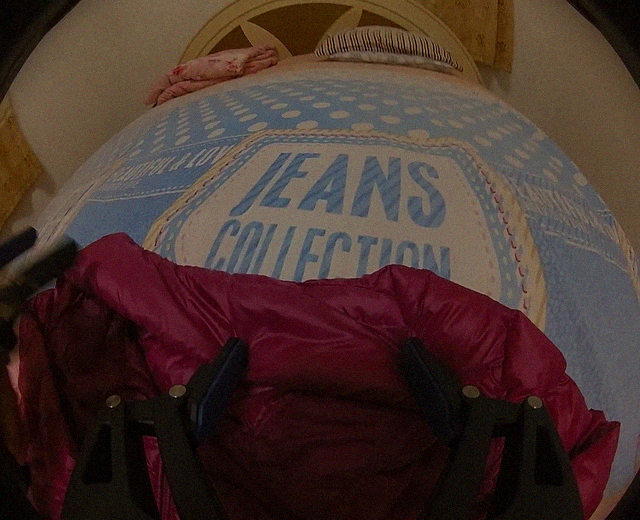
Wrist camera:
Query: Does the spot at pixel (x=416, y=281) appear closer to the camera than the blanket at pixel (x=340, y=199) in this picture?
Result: Yep
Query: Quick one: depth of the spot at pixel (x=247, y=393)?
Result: It's about 10.0 cm away.
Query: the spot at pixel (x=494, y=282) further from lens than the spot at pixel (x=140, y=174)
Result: Nope
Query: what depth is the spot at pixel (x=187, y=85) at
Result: That's 67.1 cm.
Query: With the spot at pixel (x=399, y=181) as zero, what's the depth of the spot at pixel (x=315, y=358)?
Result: Roughly -10.1 cm.
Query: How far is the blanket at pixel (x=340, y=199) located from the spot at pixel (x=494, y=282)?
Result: That's roughly 13.3 cm.
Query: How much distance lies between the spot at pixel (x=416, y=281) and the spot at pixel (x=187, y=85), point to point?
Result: Around 113.7 cm, point to point.
